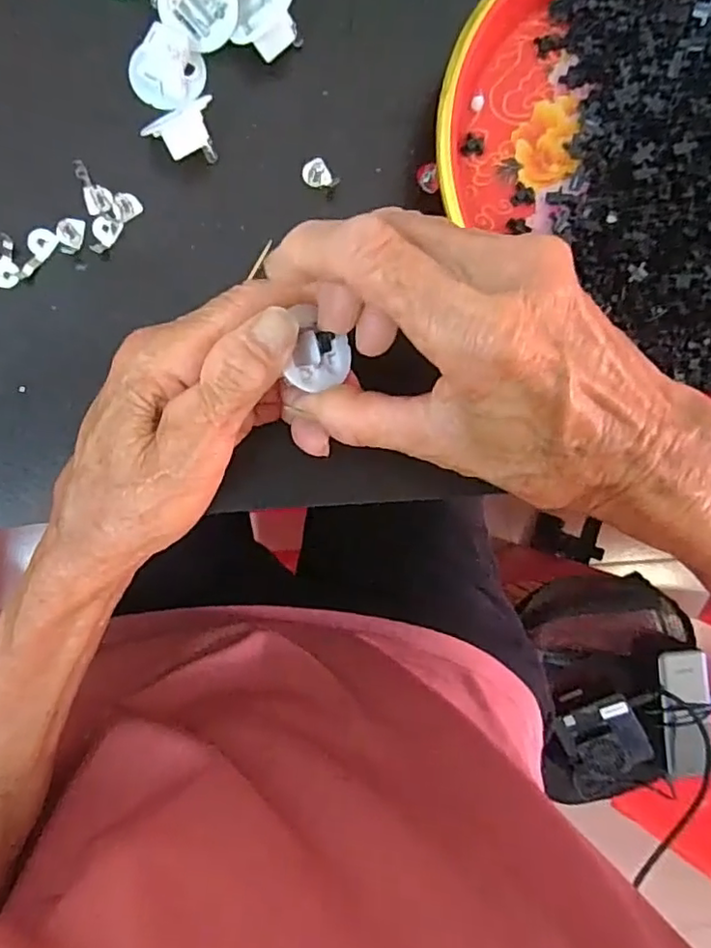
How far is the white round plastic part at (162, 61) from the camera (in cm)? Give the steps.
Opposite edges: (167, 23), (167, 111)
Physical span ≈ 3.8 cm
Span in the image = 111 - 23 = 88 px
Focal length ≈ 610 px
Depth = focal length × physical span / span in the image = 610 × 3.8 / 88 = 26.3 cm
